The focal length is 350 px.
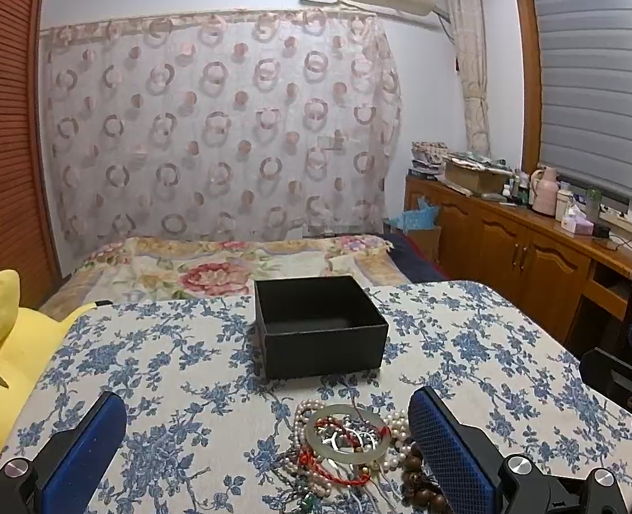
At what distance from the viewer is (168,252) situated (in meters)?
1.399

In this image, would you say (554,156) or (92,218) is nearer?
(554,156)

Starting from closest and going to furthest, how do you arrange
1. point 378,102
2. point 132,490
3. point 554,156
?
point 132,490 → point 554,156 → point 378,102

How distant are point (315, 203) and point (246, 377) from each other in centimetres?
205.3

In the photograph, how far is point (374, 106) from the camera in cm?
219.1

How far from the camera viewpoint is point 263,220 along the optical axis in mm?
2287

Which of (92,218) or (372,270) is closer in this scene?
(372,270)

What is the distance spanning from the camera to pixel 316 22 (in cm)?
193.2

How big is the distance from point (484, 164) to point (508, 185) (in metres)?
0.210

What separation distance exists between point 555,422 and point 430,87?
8.218ft

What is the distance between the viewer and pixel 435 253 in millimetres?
2089

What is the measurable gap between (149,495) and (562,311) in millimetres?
1569

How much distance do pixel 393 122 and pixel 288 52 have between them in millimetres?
836

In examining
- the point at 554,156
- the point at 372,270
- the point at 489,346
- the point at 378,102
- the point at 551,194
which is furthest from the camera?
the point at 378,102

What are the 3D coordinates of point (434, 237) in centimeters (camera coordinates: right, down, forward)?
(72.0, -12.8, 206.2)

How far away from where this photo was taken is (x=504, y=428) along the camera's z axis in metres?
0.282

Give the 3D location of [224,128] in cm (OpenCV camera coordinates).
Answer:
(-54.2, -80.6, 202.2)

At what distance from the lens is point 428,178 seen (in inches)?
89.29

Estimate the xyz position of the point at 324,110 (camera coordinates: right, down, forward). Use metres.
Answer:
(0.078, -0.946, 2.142)

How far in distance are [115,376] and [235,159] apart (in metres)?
1.953

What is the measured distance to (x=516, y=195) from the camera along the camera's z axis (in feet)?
5.854

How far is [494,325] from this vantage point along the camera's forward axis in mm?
469

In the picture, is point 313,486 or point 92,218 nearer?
point 313,486
